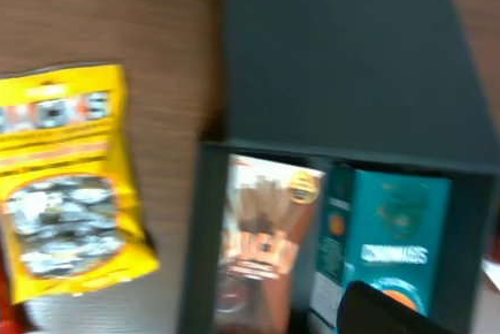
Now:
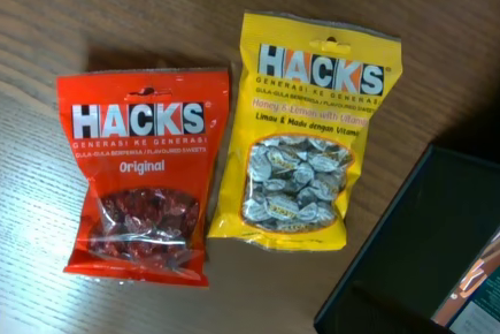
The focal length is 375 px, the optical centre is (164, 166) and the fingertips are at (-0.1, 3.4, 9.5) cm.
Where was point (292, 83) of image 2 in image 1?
[21, 134]
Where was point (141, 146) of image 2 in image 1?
out of view
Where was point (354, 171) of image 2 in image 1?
[123, 191]
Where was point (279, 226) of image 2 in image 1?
[73, 268]
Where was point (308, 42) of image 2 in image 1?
[25, 93]
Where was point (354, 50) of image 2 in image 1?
[71, 85]
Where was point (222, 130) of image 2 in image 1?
out of view
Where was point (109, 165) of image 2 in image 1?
out of view
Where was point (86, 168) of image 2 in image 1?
out of view
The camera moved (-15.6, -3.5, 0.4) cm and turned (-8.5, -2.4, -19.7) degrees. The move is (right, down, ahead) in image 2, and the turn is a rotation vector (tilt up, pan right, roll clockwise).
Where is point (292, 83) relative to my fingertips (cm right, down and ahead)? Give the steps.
In image 1: (21, 134)
Lens distortion: small
Corrected for the turn = (21, 134) rotated by (8.5, 2.4, 19.7) degrees = (63, 34)
Disparity in x = 63 - 292 = -229 px
Pixels from centre = 63 - 164 = -101 px
Depth = (focal length × move right - pixels from centre × move ahead) / disparity = (375 × (-15.6) - (-101) × 0.4) / (-229) = (-5850 - (-40.4)) / (-229) = -5809.6 / (-229) = 25.4 cm
Right of the camera = (x - centre x) × depth / focal length = (292 - 164) × 25.4 / 375 = 8.7 cm
Down from the camera = (y - centre y) × depth / focal length = (83 - 166) × 25.4 / 375 = -5.6 cm
Offset = (right, down, depth) - fingertips = (8.7, -5.6, 25.4) - (-0.1, 3.4, 9.5) = (8.8, -9.0, 15.9) cm
Would the fingertips close on that exact spot? no
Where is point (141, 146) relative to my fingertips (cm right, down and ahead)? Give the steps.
In image 1: out of view, so can't triangulate
Depth by eye ≈ 25.2 cm
Right of the camera = (x - centre x) × depth / focal length = (141 - 164) × 25.2 / 375 = -1.5 cm
Down from the camera = (y - centre y) × depth / focal length = (146 - 166) × 25.2 / 375 = -1.3 cm
Offset = (right, down, depth) - fingertips = (-1.5, -1.3, 25.2) - (-0.1, 3.4, 9.5) = (-1.4, -4.7, 15.7) cm
Would the fingertips close on that exact spot? no
